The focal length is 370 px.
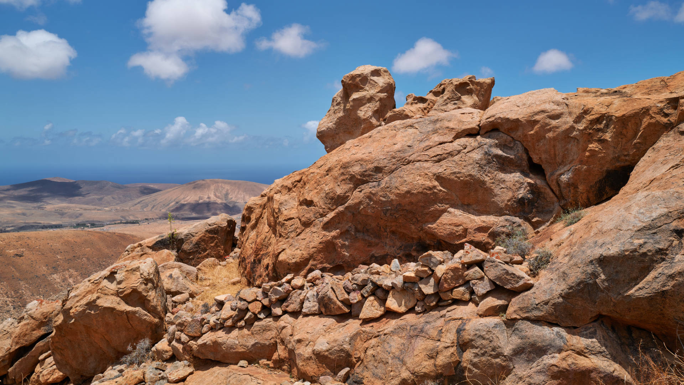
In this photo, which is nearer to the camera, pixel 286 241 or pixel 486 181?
pixel 486 181

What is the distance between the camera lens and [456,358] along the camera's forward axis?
5.16m

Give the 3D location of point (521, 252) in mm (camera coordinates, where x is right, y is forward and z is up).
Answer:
(2905, 6047, -974)

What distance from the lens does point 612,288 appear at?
180 inches

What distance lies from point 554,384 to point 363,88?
31.1ft

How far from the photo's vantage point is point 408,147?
8.09 meters

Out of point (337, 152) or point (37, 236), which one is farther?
point (37, 236)

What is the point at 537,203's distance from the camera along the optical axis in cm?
734

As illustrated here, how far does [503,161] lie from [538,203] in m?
1.06

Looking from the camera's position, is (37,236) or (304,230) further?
(37,236)

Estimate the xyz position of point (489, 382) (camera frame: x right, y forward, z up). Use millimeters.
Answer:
(1943, 4914, -2506)

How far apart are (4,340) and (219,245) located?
6311 millimetres

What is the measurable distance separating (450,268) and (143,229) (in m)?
55.8

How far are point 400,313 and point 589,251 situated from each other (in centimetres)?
285

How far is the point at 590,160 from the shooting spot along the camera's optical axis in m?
6.91

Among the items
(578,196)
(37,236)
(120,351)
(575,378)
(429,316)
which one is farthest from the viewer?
(37,236)

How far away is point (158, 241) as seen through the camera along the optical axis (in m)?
13.9

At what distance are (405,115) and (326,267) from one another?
5.30m

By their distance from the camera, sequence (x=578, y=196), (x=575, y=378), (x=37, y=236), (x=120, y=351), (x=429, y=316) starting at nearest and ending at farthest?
1. (x=575, y=378)
2. (x=429, y=316)
3. (x=578, y=196)
4. (x=120, y=351)
5. (x=37, y=236)

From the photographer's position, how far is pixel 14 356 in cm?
928

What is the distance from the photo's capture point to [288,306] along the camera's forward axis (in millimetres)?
7242

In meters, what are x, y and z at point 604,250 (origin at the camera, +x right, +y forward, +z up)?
(3.32, 4.70, -0.73)

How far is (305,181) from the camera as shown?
9.36 m
